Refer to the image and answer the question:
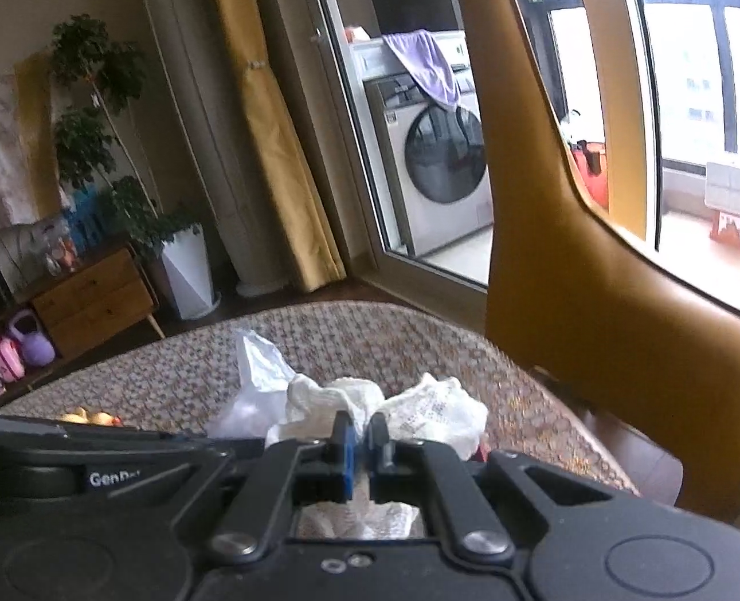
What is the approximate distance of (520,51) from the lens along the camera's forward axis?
1.776 feet

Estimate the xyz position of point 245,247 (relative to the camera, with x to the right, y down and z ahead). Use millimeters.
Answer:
(-537, -233, 1774)

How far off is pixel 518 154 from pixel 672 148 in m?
1.82

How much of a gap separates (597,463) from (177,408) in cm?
44.8

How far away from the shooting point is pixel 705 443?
15.94 inches

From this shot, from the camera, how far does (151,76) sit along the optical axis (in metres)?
1.48

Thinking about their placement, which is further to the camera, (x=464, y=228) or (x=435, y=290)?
(x=464, y=228)

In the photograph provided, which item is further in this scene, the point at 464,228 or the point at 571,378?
the point at 464,228

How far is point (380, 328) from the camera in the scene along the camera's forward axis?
20.22 inches

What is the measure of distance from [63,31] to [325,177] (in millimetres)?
1292

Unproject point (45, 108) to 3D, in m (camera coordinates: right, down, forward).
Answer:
(-1.406, -0.865, 1.314)

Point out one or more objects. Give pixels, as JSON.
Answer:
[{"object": "cloth", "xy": [428, 407]}]

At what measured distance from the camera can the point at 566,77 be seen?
2105 millimetres

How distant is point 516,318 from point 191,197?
1561 mm

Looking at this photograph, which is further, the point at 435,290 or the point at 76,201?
the point at 76,201

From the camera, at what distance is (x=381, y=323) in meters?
0.52

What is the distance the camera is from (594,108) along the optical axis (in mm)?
2049

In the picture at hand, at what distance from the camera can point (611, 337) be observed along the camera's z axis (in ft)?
1.77
